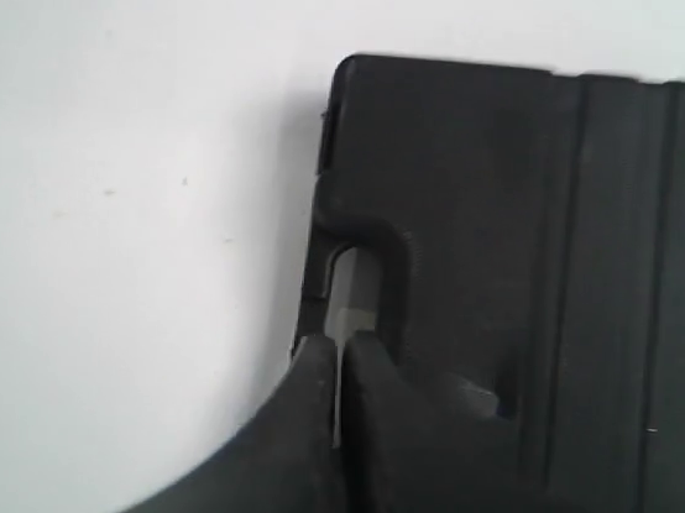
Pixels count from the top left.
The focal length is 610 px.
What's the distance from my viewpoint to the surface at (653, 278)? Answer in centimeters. 26.5 cm
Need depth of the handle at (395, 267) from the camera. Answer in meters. 0.271 m
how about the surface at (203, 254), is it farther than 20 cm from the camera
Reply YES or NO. YES
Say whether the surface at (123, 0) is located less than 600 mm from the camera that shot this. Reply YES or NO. YES
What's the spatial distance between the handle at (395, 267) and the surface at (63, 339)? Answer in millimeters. 187 mm
